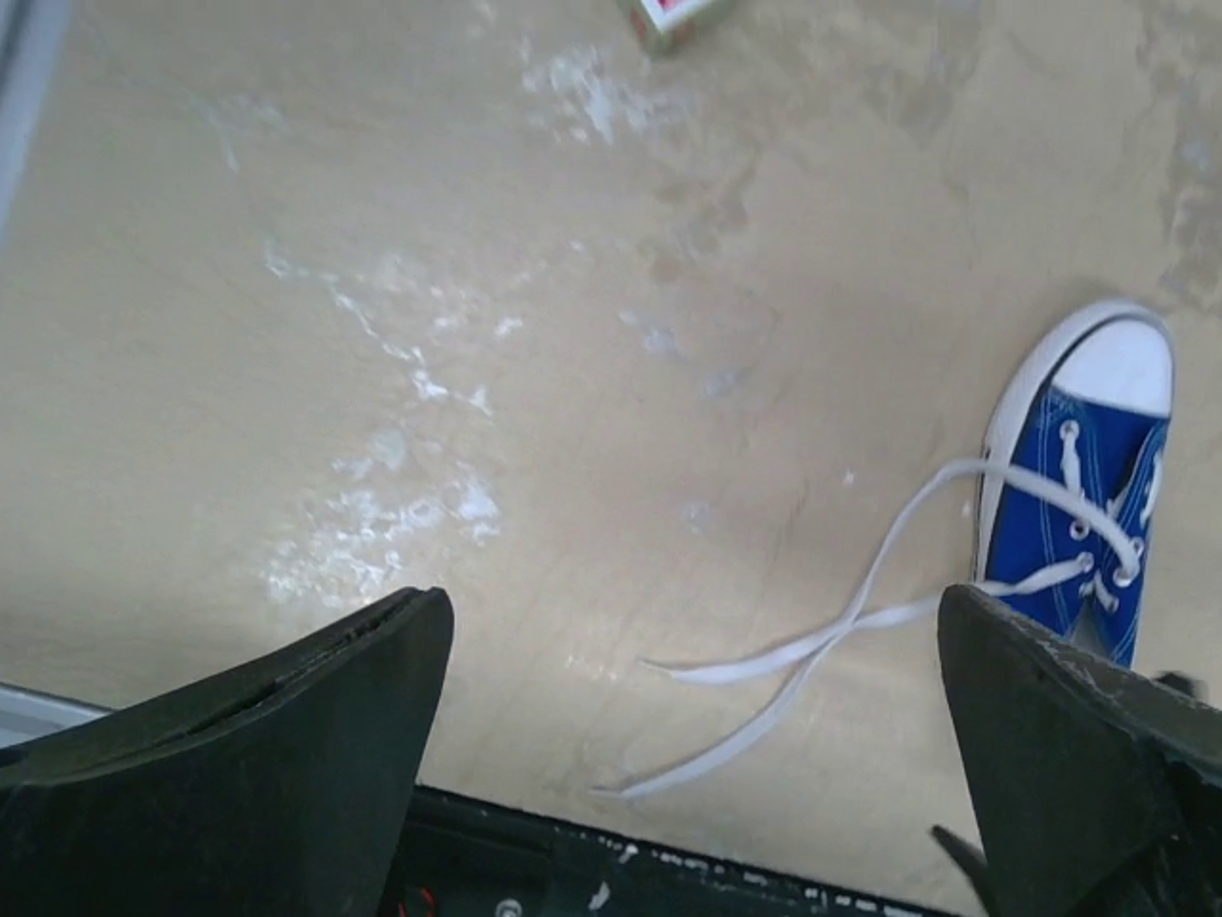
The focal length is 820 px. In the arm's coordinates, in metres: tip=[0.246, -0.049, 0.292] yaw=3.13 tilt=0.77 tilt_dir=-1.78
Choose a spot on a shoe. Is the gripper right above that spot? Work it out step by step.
Shoe: at (1077, 488)
Where the gripper would land: (615, 470)
Offset right in the picture ≈ 0.231 m
Offset up in the picture ≈ -0.007 m
Picture right, in the arm's axes = (cos(yaw), sin(yaw)) = (cos(3.13), sin(3.13)) = (-1.000, 0.012)
Picture up, in the arm's axes = (-sin(yaw), cos(yaw)) = (-0.012, -1.000)
Move = offset right × picture right + offset up × picture up = 0.231 × (-1.000, 0.012) + (-0.007) × (-0.012, -1.000) = (-0.231, 0.010) m
Target = tip + move = (0.246, -0.049) + (-0.231, 0.010) = (0.015, -0.039) m
Distance to move = √((-0.231)² + 0.010²) = 0.231 m
Lined up (within 0.02 m)? 0.231 ≥ 0.02, so no
